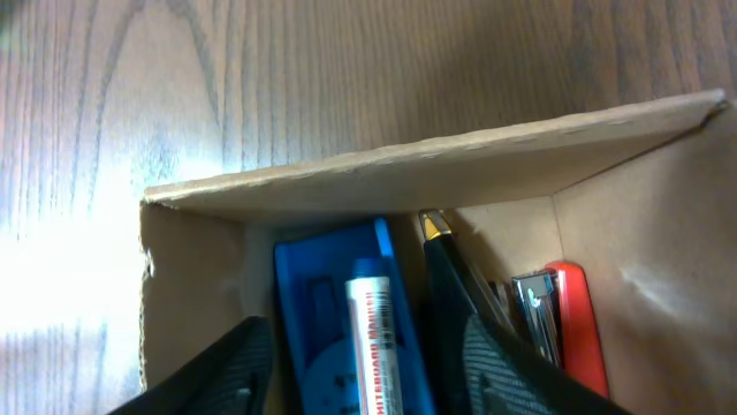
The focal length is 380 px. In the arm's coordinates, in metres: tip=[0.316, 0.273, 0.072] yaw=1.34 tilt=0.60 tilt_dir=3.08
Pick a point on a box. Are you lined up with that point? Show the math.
Box: pixel (600, 189)
Spot straight below the gripper: (378, 319)
Error right in the image ≈ 0.079 m
Error up in the image ≈ 0.046 m
Image right, in the arm's axes = (cos(yaw), sin(yaw)) = (cos(1.34), sin(1.34)) = (0.229, 0.973)
Image up, in the arm's axes = (-sin(yaw), cos(yaw)) = (-0.973, 0.229)
Move = error right · image right + error up · image up = 0.079 · (0.229, 0.973) + 0.046 · (-0.973, 0.229) = (-0.027, 0.087) m
Goal = tip + move = (0.316, 0.273) + (-0.027, 0.087) = (0.289, 0.360) m
Length of the move = √((-0.027)² + 0.087²) = 0.091 m
Lined up (within 0.02 m)? 0.091 ≥ 0.02, so no
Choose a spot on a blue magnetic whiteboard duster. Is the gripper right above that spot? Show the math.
Blue magnetic whiteboard duster: pixel (316, 259)
Spot straight below the gripper: (378, 319)
Error right in the image ≈ -0.029 m
Error up in the image ≈ 0.022 m
Image right, in the arm's axes = (cos(yaw), sin(yaw)) = (cos(1.34), sin(1.34)) = (0.229, 0.973)
Image up, in the arm's axes = (-sin(yaw), cos(yaw)) = (-0.973, 0.229)
Move = error right · image right + error up · image up = -0.029 · (0.229, 0.973) + 0.022 · (-0.973, 0.229) = (-0.028, -0.023) m
Goal = tip + move = (0.316, 0.273) + (-0.028, -0.023) = (0.288, 0.250) m
Length of the move = √((-0.028)² + (-0.023)²) = 0.036 m
Lined up (within 0.02 m)? 0.036 ≥ 0.02, so no
